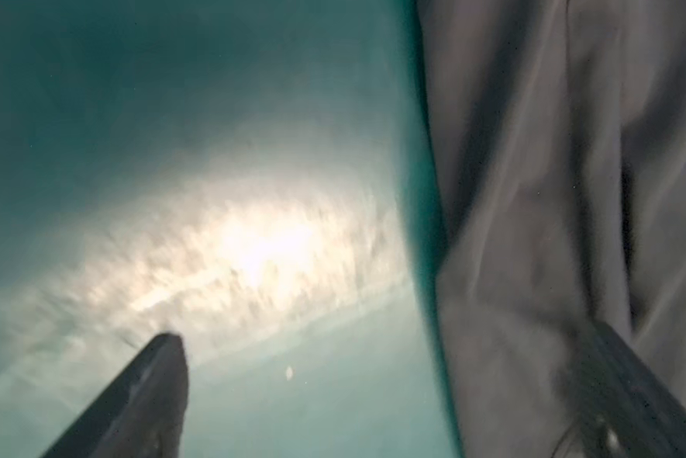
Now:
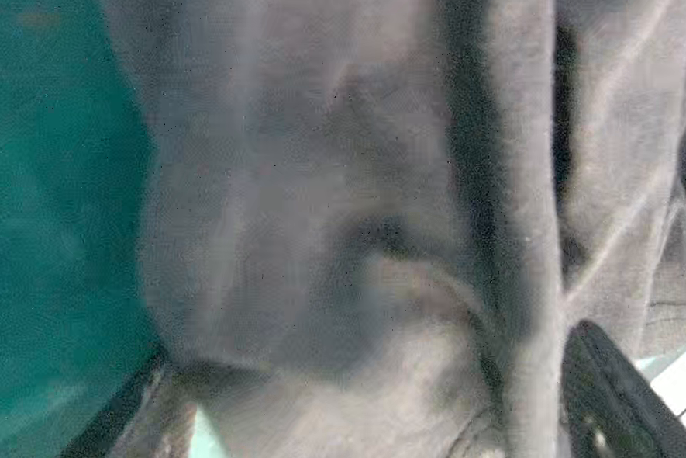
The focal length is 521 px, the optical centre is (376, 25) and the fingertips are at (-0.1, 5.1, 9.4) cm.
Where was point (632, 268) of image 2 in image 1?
[679, 326]
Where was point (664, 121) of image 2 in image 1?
out of view
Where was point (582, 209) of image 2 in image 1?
[641, 278]
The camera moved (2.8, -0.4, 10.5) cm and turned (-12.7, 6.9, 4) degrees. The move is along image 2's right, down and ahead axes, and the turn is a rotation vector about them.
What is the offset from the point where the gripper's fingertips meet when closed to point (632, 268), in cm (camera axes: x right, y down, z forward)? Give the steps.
Same point in image 1: (679, 326)
Lens distortion: small, but non-square pixels can throw off triangulation
Depth by eye ≈ 15.4 cm
Right of the camera ≈ 7.6 cm
Down from the camera ≈ 6.7 cm
Offset = (right, down, depth) - fingertips = (7.6, 6.7, 15.4) - (-0.1, 5.1, 9.4) = (7.7, 1.6, 6.0) cm
Between the fingers? no
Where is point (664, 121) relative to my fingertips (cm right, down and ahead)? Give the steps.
Same point in image 1: out of view, so can't triangulate
Depth by eye ≈ 13.7 cm
Right of the camera = (x - centre x) × depth / focal length = (664 - 376) × 13.7 / 521 = 7.6 cm
Down from the camera = (y - centre y) × depth / focal length = (121 - 25) × 13.7 / 521 = 2.5 cm
Offset = (right, down, depth) - fingertips = (7.6, 2.5, 13.7) - (-0.1, 5.1, 9.4) = (7.7, -2.6, 4.3) cm
Between the fingers? no
